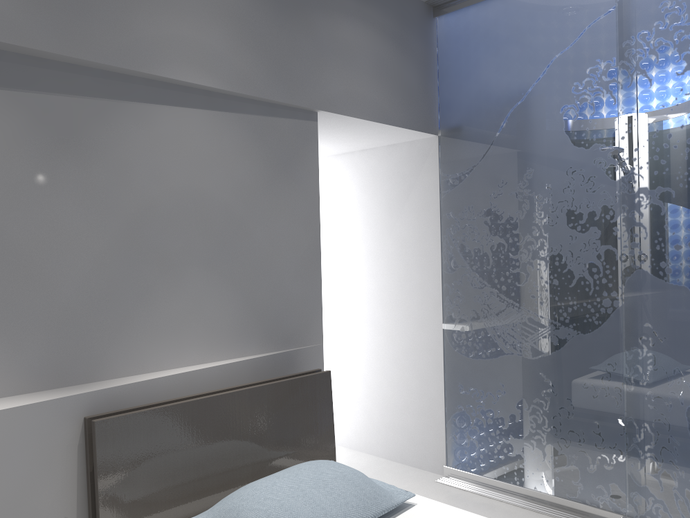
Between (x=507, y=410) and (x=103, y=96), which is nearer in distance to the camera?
(x=103, y=96)

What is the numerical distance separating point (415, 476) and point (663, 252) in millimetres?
1886

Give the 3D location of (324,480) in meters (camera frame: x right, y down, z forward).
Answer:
(-0.07, 0.74, 2.06)

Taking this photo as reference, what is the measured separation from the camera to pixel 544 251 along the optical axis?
3.12 m

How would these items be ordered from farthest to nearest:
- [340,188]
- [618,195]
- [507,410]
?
[340,188]
[507,410]
[618,195]

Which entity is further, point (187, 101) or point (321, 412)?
point (321, 412)

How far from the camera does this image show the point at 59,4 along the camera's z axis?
1999mm

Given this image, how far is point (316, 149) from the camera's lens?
114 inches

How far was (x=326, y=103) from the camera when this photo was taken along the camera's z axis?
2.91 meters

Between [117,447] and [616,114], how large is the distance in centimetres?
252

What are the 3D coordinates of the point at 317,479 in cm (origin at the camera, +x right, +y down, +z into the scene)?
(-9, 74, 206)

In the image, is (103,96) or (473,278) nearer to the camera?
(103,96)

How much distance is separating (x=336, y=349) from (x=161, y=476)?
224 centimetres

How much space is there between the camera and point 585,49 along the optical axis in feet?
9.66

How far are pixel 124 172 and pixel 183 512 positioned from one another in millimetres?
1216

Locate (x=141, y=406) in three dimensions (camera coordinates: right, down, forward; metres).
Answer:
(-0.70, 0.50, 2.10)

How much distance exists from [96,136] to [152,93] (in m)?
0.29

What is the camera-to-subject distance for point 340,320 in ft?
13.8

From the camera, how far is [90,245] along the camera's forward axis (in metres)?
2.13

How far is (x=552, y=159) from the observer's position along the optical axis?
308 cm

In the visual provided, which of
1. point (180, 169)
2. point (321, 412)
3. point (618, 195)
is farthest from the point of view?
point (618, 195)

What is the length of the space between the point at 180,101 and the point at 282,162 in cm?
54

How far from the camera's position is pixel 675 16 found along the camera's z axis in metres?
2.64
